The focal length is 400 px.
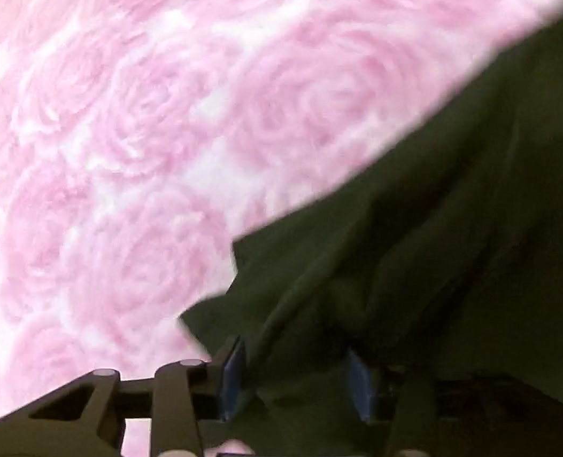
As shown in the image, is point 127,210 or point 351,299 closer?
point 351,299

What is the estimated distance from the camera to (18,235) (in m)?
0.26

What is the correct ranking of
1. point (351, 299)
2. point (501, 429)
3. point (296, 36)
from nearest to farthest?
point (501, 429), point (351, 299), point (296, 36)

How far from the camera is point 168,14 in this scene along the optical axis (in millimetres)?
256

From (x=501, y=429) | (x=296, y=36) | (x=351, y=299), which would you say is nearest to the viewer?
(x=501, y=429)

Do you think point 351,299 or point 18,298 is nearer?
point 351,299

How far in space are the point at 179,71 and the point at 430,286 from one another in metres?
0.20

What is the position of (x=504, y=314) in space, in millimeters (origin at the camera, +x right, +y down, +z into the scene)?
(95, 36, 149)

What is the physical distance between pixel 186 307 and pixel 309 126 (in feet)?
0.38

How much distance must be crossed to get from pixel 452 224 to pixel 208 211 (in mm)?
123

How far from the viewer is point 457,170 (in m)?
0.15

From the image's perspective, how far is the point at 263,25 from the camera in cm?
22.5

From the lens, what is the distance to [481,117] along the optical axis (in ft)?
0.49

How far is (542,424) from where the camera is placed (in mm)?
57

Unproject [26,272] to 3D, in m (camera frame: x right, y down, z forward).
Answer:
(-0.189, 0.028, 0.249)

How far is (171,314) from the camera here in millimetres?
206

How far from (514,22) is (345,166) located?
0.14 metres

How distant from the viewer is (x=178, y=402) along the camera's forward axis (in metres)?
0.08

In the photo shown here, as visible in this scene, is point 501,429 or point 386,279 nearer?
point 501,429

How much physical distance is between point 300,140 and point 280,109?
2.3 centimetres

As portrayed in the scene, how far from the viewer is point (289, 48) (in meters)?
0.21

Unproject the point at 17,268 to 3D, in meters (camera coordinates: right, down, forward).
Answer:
(-0.201, 0.026, 0.254)
